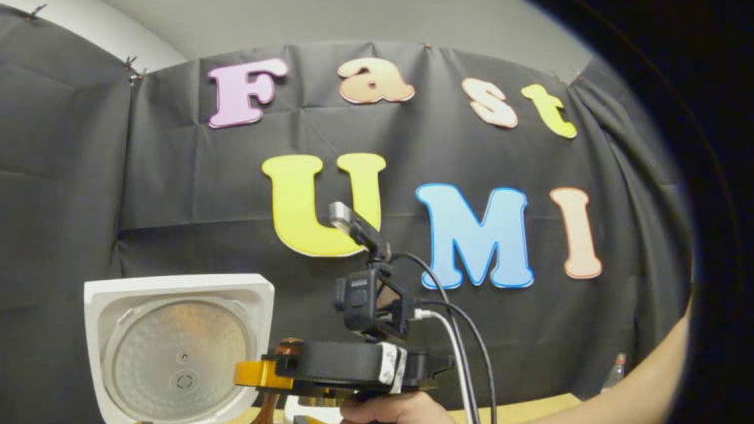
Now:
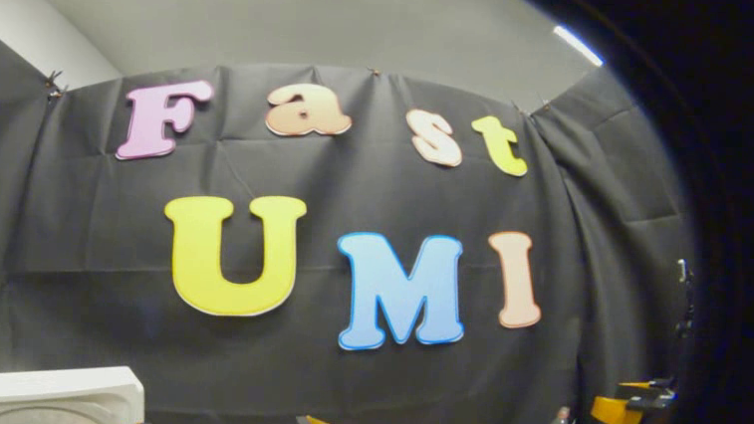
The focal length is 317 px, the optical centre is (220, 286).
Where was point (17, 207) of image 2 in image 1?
[121, 174]
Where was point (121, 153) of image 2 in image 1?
[213, 123]
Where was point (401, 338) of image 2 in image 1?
[478, 280]
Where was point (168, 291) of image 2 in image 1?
[271, 236]
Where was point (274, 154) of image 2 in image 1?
[352, 119]
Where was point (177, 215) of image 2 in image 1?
[274, 172]
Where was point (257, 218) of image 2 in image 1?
[344, 172]
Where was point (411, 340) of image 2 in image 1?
[487, 283]
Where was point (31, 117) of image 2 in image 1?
[119, 97]
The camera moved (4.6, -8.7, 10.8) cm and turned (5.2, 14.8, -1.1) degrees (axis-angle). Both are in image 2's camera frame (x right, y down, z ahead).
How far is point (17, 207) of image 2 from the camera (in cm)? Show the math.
Match in image 1: (121, 174)
Lens distortion: too large to triangulate
Depth by eye ≈ 84.4 cm
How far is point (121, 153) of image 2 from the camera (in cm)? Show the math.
Match in image 1: (213, 123)
Lens distortion: too large to triangulate
Depth by eye ≈ 84.3 cm
